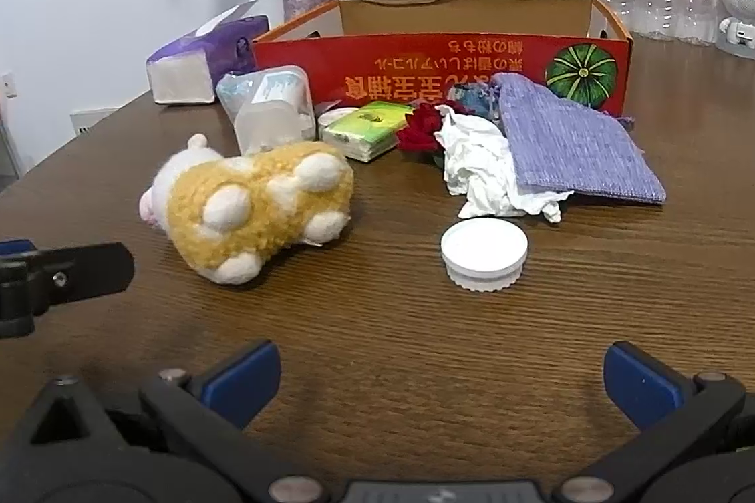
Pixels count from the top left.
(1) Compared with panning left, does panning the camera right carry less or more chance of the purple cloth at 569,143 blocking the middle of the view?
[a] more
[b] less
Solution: [a]
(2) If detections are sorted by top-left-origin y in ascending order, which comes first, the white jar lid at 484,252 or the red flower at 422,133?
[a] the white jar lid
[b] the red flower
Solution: [b]
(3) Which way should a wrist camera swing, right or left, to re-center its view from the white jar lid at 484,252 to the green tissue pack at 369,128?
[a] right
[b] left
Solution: [b]
